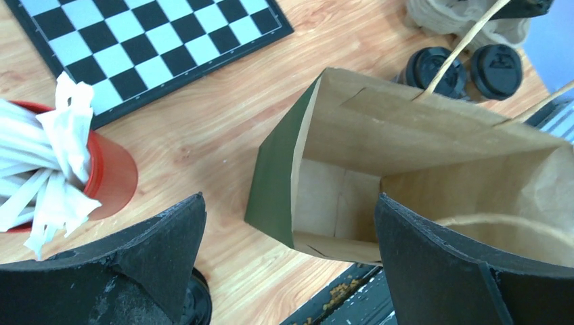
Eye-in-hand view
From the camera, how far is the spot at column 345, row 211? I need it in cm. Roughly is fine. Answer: 46 cm.
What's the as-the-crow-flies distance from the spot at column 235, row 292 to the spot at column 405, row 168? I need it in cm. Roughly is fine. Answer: 29 cm.
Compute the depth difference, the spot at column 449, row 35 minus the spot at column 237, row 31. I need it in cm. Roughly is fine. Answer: 13 cm.
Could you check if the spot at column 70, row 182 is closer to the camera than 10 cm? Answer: No.
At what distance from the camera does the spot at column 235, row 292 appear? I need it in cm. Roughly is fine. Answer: 40 cm.
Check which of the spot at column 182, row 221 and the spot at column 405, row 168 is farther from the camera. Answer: The spot at column 405, row 168.
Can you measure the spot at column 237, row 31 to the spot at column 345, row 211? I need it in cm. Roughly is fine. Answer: 32 cm.
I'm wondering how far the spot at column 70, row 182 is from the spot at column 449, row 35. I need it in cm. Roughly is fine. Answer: 63 cm.
